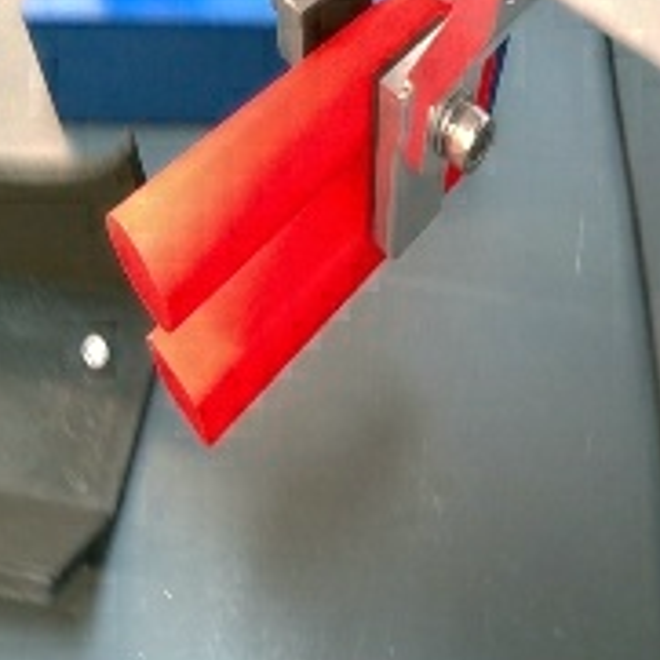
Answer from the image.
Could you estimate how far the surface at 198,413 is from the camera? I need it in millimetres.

About 122 mm from the camera.

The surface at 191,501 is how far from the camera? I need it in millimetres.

About 217 mm.

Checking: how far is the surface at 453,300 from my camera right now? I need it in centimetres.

It's roughly 26 cm from the lens.

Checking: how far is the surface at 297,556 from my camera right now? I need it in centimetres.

Its depth is about 21 cm.

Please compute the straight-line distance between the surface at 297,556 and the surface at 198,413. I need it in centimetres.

approx 10 cm

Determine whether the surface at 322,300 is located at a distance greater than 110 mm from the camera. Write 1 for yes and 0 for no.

1

